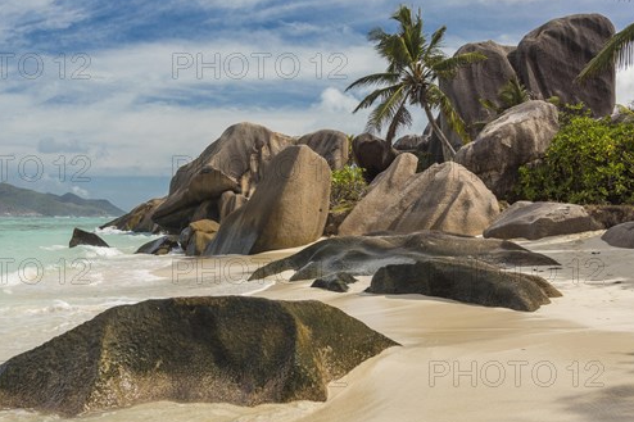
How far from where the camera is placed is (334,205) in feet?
72.4

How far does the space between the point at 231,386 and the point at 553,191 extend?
17.1 m

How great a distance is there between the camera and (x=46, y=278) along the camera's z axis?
1197 cm

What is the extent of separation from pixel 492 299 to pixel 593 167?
13765 mm

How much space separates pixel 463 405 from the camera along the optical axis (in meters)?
2.89

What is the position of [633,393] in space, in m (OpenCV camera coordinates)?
(1.34, 0.77, 2.79)

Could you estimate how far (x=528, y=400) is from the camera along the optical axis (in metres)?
2.88

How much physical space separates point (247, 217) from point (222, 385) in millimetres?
12498

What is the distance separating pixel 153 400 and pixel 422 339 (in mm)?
1840

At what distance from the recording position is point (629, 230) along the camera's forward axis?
1041 centimetres

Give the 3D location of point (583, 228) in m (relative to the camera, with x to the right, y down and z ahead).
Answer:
(5.02, 0.34, 12.38)

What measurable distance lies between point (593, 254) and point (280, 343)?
7054 millimetres

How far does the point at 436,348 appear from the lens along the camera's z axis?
4009 millimetres

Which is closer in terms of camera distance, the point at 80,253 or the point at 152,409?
the point at 152,409

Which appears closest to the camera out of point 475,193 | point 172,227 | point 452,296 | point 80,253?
point 452,296

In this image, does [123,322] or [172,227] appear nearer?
[123,322]

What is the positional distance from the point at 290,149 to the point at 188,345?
12539 mm

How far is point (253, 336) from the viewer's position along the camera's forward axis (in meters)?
3.53

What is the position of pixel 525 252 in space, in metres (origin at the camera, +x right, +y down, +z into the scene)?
(2.81, 0.55, 8.82)

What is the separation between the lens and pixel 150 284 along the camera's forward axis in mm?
10493

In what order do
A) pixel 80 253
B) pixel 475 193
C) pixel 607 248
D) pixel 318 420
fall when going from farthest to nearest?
pixel 80 253, pixel 475 193, pixel 607 248, pixel 318 420

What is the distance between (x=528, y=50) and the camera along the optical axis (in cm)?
3796

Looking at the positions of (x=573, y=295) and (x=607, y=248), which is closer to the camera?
(x=573, y=295)
